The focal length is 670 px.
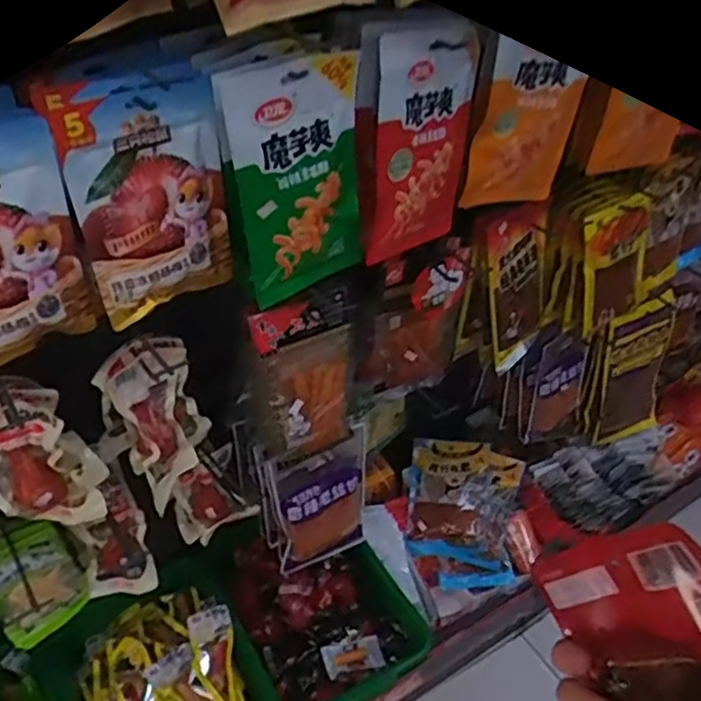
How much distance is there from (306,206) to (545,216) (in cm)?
41.0

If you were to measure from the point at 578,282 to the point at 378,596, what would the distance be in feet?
2.175

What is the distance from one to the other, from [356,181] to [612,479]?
0.864m

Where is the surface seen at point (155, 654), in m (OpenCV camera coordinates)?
(-0.336, 0.525, 1.152)

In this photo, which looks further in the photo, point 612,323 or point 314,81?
point 612,323

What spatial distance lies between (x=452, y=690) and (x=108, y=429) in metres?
0.800

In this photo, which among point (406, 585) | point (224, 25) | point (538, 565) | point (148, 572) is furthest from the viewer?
point (406, 585)

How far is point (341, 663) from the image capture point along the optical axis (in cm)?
116.8

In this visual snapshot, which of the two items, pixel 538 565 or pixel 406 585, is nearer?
pixel 538 565

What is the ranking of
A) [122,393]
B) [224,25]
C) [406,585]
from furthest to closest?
[406,585]
[122,393]
[224,25]

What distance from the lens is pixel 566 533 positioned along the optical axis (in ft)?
4.188

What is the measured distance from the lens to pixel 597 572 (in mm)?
376

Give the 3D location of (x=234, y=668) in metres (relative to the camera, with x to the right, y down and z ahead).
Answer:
(-0.198, 0.544, 1.143)

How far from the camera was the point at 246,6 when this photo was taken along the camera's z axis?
21.83 inches

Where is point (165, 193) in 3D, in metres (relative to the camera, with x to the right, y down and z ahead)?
(-0.175, -0.149, 0.632)

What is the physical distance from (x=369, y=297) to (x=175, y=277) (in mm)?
273

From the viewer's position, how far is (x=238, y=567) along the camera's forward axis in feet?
4.185

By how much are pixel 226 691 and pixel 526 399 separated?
0.707 metres

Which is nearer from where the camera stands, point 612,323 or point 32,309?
point 32,309

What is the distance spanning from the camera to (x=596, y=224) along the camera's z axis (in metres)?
0.947

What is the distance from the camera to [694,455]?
132.1cm

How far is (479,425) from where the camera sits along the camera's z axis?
1.403 m

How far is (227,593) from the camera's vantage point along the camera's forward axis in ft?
4.166
